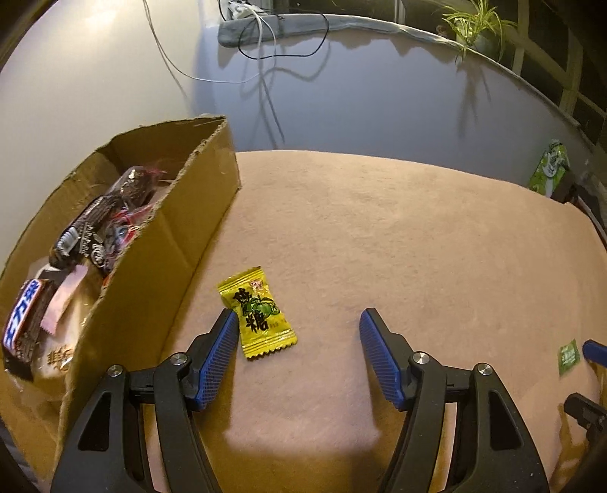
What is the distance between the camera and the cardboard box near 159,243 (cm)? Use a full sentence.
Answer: The cardboard box near 159,243 is at a depth of 9.5 centimetres.
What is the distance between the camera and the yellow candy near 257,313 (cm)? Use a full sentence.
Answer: The yellow candy near 257,313 is at a depth of 11.6 centimetres.
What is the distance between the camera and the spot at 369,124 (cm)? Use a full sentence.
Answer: The spot at 369,124 is at a depth of 54.1 centimetres.
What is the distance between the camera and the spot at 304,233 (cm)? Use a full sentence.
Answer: The spot at 304,233 is at a depth of 15.9 centimetres.
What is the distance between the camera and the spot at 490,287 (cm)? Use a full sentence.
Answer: The spot at 490,287 is at a depth of 12.6 centimetres.
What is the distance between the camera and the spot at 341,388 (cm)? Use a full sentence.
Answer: The spot at 341,388 is at a depth of 9.9 centimetres.
